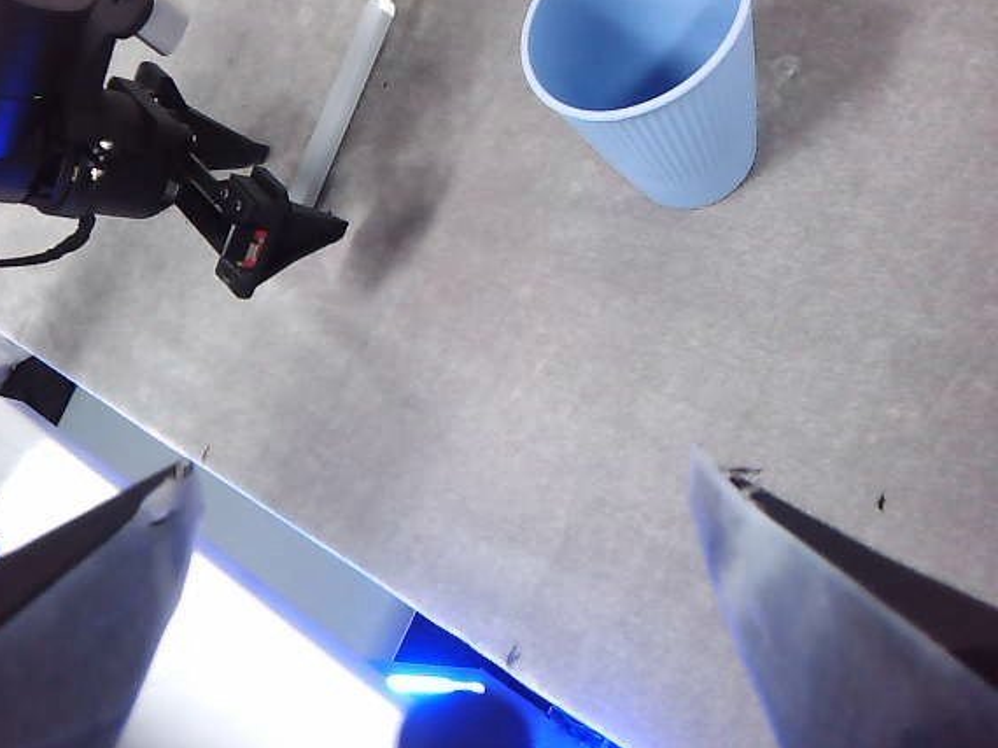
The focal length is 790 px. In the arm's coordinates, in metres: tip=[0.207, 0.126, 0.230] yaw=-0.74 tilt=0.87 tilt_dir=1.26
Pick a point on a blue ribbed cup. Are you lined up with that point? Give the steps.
Blue ribbed cup: pixel (638, 28)
Spot straight below the gripper: (690, 591)
Offset right in the picture: about 0.016 m (measured parallel to the ground, though from here the point appears left of the landing spot)
Offset up in the picture: about 0.217 m
Picture right, in the arm's axes = (cos(yaw), sin(yaw)) = (cos(-0.74), sin(-0.74)) = (0.738, -0.674)
Picture up, in the arm's axes = (-sin(yaw), cos(yaw)) = (0.674, 0.738)
Move = offset right * picture right + offset up * picture up = 0.016 * (0.738, -0.674) + 0.217 * (0.674, 0.738) = (0.158, 0.149) m
New position = tip + move = (0.207, 0.126) + (0.158, 0.149) = (0.365, 0.275) m
Length of the move = sqrt(0.158^2 + 0.149^2) = 0.217 m
Lined up (within 0.02 m)? 0.217 >= 0.02, so no
